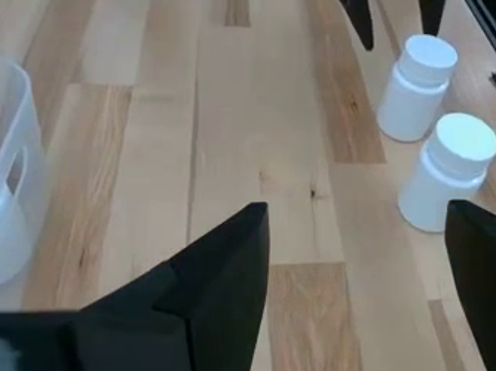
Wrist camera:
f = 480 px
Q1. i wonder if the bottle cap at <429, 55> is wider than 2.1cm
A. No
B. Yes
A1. B

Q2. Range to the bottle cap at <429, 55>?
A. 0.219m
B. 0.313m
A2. B

